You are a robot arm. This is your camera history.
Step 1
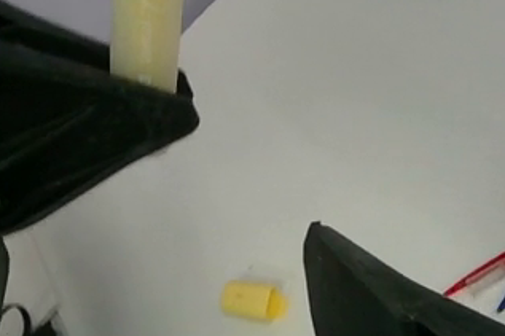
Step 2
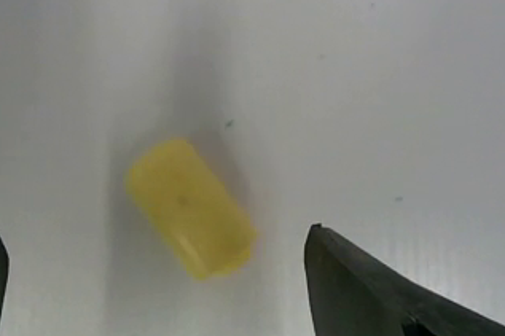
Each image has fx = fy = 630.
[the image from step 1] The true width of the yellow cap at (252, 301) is 2.6 centimeters.
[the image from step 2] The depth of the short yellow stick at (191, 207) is 18.6 centimeters.
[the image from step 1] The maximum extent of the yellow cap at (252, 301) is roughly 4.5 centimeters.
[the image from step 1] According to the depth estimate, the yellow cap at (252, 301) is 42.8 centimeters from the camera.
